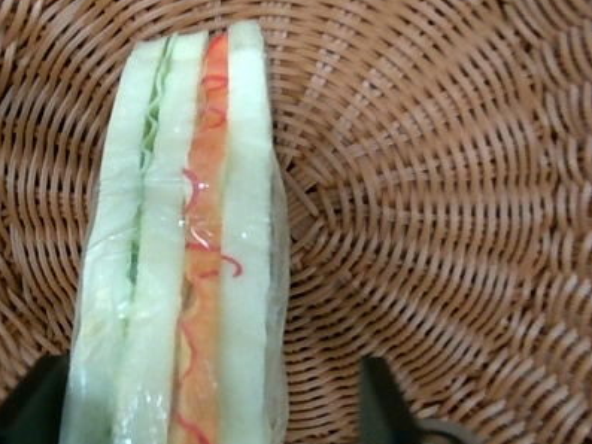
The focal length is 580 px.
Between the sandwich @ (179, 301) and the surface at (46, 124), which is at greater depth? Answer in a sentence. Depth comparison of the sandwich @ (179, 301) and the surface at (46, 124): the farther is the surface at (46, 124).
How much distance separates the camera from the surface at (534, 111)? A rough figure will do. Answer in a sentence. The distance between the camera and the surface at (534, 111) comes out to 9 inches.
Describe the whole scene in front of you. A sandwich in clear plastic wrap is on the left, with layers of pale bread, a thin green filling and an orange filling with red strands. Behind it is brown woven wicker that spreads out in a circular pattern. Dark, blurry shapes that are probably your gripper's fingers show at the bottom edge.
Give me the range from the camera to the surface at (120, 333). A rough figure will do. Answer in a sentence. The surface at (120, 333) sits 6 inches from the camera.
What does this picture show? It shows a plastic-wrapped layered sandwich against a brown woven wicker basket, with dark gripper fingertips at the bottom edge.
